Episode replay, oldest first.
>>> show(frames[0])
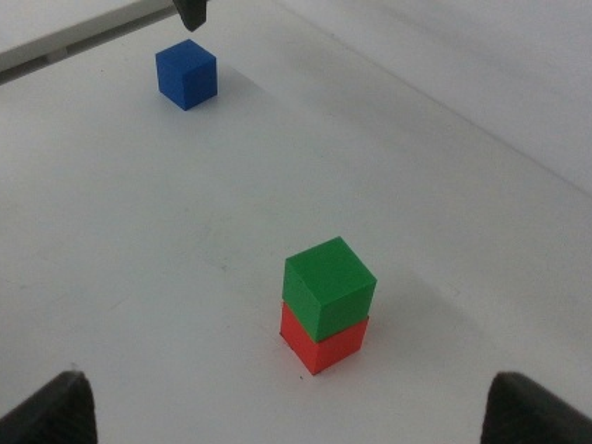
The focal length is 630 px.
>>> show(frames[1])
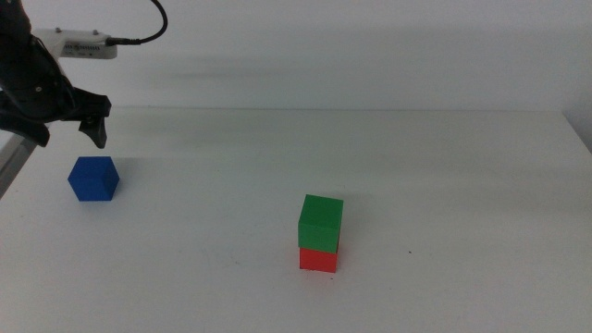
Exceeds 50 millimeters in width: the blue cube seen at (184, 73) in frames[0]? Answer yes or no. yes
